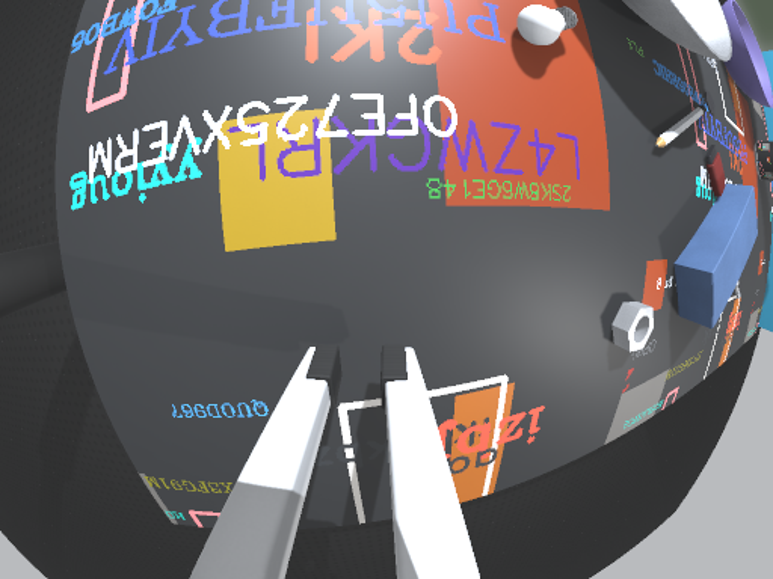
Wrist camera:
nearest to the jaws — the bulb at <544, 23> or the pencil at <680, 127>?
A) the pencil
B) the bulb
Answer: B)
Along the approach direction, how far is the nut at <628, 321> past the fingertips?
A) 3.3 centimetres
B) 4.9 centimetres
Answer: A)
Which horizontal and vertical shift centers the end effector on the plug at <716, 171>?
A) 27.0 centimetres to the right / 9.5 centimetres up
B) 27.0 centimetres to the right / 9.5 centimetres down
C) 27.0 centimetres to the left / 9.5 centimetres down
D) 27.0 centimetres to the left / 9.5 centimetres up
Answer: A)
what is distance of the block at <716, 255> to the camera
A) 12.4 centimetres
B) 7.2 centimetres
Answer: A)
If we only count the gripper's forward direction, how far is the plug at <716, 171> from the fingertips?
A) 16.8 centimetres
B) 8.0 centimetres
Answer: B)
